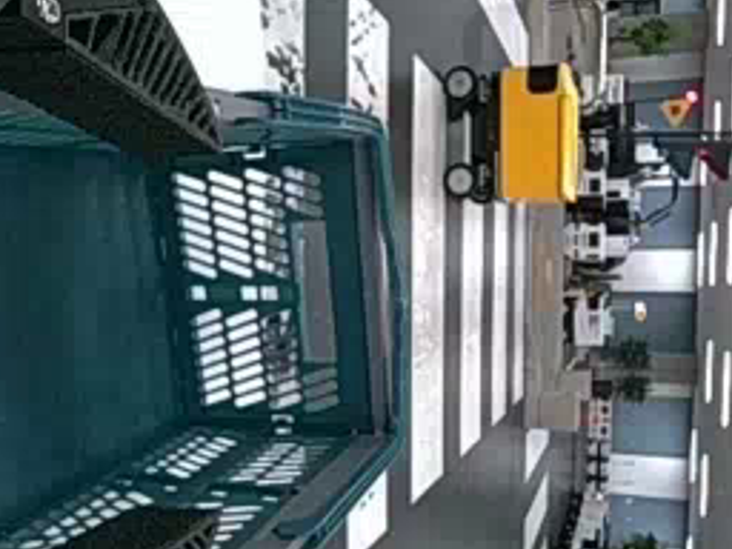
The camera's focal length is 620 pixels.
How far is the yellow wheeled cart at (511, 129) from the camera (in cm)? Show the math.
Real size ≈ 69.0 cm
Edges: (511, 70), (511, 198)
Size in the image = 198 − 70 = 128 px
Depth = focal length × real size / size in the image = 620 × 69.0 / 128 = 334.2 cm
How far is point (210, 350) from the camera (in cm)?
40.4
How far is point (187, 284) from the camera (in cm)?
39.6
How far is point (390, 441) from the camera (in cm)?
37.9
